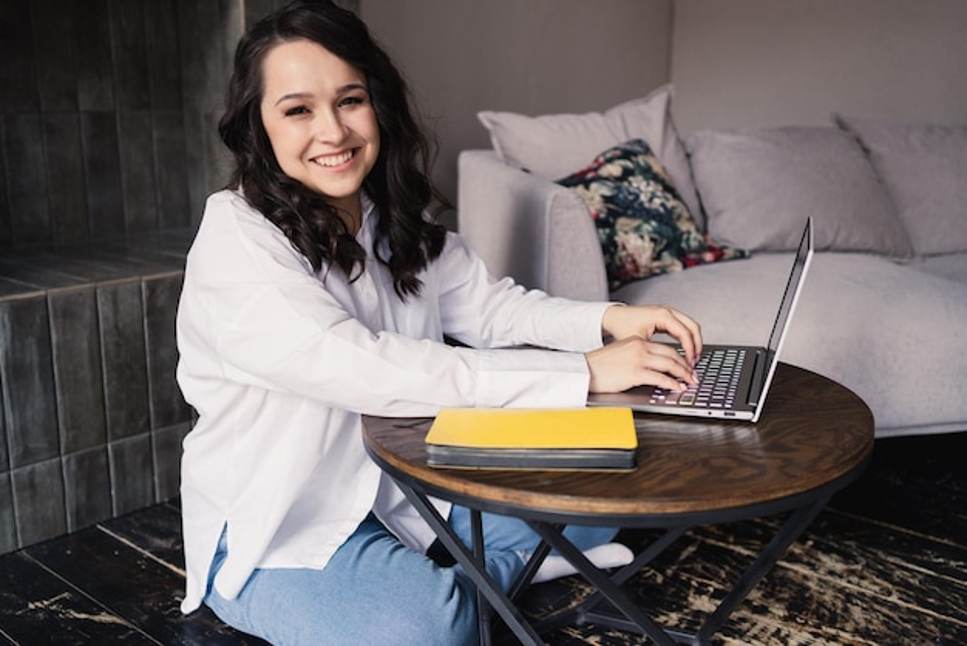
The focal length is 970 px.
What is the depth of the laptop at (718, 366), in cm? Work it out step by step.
Edges: (588, 403), (813, 220)
Actual span ≈ 39.6 cm
Span in the image = √((813 - 588)² + (403 - 220)²) = 290 px
Depth = focal length · actual span / span in the image = 970 · 39.6 / 290 = 132.5 cm
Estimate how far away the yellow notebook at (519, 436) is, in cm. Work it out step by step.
Edges: (424, 438), (637, 438)
Actual span ≈ 24.5 cm
Span in the image = 637 - 424 = 213 px
Depth = focal length · actual span / span in the image = 970 · 24.5 / 213 = 111.6 cm
